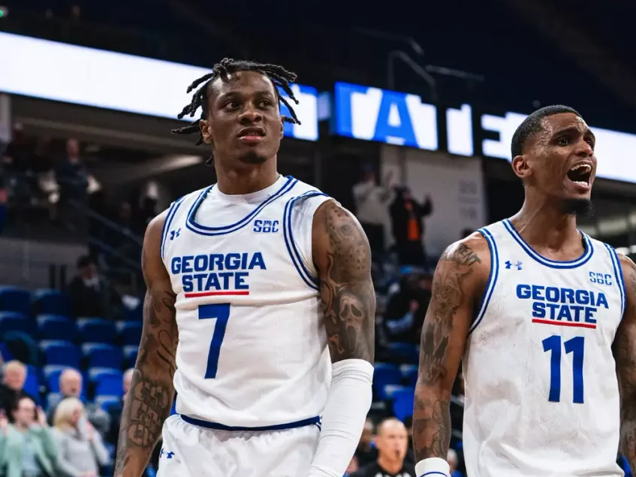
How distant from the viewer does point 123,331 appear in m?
14.4

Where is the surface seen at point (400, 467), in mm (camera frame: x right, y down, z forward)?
(565, 1567, 8743)

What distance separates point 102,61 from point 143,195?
284 cm

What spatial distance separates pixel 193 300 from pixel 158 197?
16804 mm

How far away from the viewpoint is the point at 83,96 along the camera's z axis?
16.4 m

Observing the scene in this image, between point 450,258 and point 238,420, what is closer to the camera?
point 238,420

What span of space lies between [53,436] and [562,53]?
17040 millimetres

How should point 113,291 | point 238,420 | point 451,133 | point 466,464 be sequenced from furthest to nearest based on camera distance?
1. point 451,133
2. point 113,291
3. point 466,464
4. point 238,420

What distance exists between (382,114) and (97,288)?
6.57 meters

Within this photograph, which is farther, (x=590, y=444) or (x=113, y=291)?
(x=113, y=291)

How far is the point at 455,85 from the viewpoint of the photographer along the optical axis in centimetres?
2189

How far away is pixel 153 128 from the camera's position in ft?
68.0

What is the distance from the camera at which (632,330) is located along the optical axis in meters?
4.50

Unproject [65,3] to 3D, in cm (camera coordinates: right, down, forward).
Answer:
(-402, -375, 2025)

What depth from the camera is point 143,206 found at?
55.6 ft

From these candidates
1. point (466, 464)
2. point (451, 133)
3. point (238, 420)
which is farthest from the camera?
point (451, 133)

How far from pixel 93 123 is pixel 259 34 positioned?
144 inches

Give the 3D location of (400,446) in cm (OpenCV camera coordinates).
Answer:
(56, 142, 874)

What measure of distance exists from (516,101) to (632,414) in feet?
65.3

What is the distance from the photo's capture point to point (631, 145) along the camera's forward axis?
22855mm

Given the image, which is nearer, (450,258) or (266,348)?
(266,348)

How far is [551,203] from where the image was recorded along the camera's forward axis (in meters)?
4.59

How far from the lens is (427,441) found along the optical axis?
14.2ft
